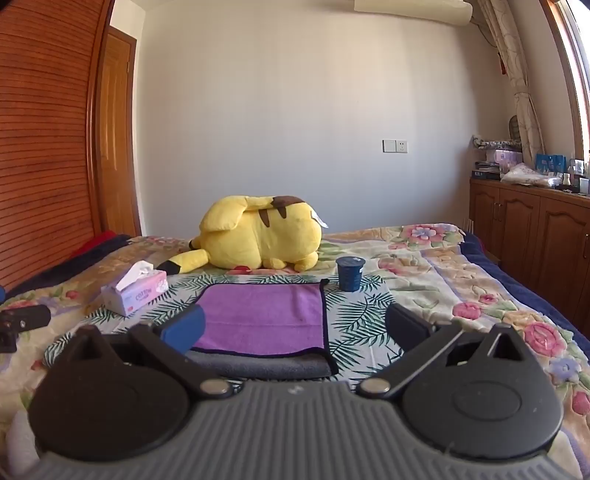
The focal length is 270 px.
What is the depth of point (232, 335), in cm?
42.4
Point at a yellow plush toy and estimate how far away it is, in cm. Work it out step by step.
Position in the image: (273, 232)
Endpoints: (241, 196), (242, 265)
Span in pixels = √((242 - 241)² + (265 - 196)²) = 69 px
Physical span ≈ 20.3 cm
Depth = focal length × physical span / span in pixels = 270 × 20.3 / 69 = 79.4 cm
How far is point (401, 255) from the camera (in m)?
0.817
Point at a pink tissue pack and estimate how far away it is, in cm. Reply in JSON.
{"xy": [128, 300], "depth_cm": 47.0}
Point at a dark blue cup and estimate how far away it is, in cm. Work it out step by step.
Position in the image: (349, 265)
Endpoints: (350, 256), (350, 291)
Span in pixels = 291 - 256 = 35 px
Physical span ≈ 7.7 cm
Depth = focal length × physical span / span in pixels = 270 × 7.7 / 35 = 59.4 cm
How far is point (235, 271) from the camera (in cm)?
74.7
